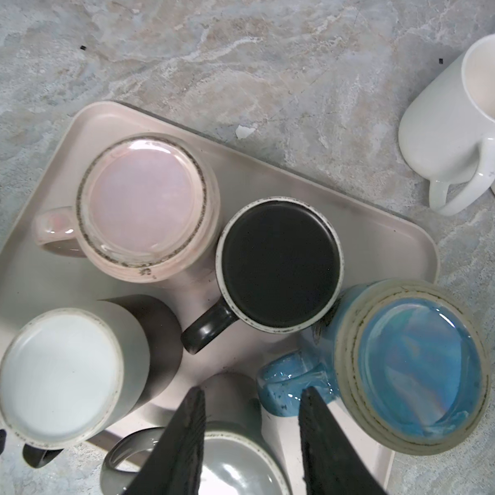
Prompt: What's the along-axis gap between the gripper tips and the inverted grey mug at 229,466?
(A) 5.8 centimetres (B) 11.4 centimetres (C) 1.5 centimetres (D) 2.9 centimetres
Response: C

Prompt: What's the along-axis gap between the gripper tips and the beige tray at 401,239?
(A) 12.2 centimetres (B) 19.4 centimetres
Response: B

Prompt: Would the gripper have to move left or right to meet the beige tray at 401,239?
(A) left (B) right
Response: B

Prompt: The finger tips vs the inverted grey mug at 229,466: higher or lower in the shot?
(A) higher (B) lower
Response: A

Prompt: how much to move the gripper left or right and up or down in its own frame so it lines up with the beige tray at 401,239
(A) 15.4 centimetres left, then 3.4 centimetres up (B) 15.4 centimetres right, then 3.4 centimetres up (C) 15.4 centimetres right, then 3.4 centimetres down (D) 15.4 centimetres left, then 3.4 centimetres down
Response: C

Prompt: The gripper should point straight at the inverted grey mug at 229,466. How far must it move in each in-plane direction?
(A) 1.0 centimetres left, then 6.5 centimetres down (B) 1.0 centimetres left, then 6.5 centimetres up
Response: A

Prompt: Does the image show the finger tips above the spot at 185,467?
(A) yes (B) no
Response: A

